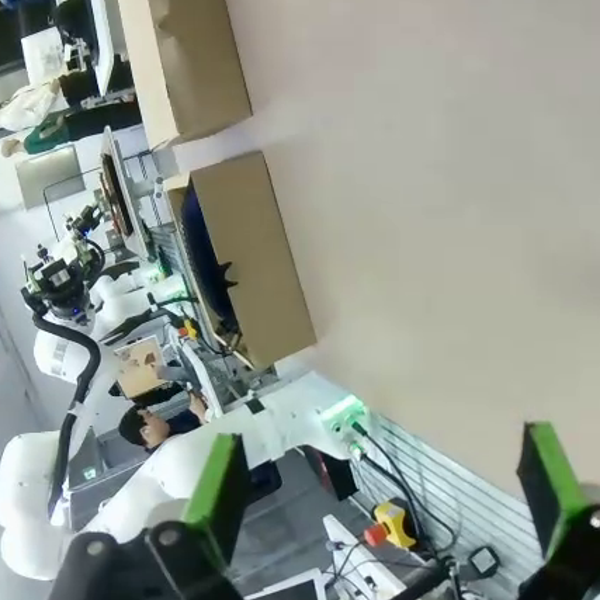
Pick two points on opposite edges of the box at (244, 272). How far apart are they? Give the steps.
Physical size ≈ 23.4 cm
Endpoints: (212, 166), (271, 363)
Apparent size = √((271 − 212)² + (363 − 166)²) = 206 px
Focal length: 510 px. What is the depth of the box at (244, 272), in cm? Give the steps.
Depth = focal length × physical size ÷ apparent size = 510 × 23.4 ÷ 206 = 57.9 cm
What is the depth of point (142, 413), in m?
2.918
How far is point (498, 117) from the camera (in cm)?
25.2
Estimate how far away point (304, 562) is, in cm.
361.1
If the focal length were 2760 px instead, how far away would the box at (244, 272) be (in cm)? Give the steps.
Depth = focal length × physical size ÷ apparent size = 2760 × 23.4 ÷ 206 = 313.5 cm
